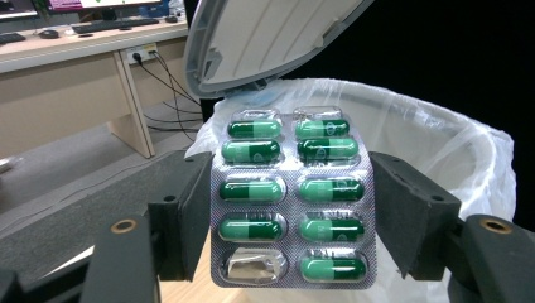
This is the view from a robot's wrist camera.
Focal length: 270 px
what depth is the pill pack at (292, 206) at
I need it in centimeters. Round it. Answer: 9 cm.
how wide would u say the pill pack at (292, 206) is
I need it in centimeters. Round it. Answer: 5 cm.
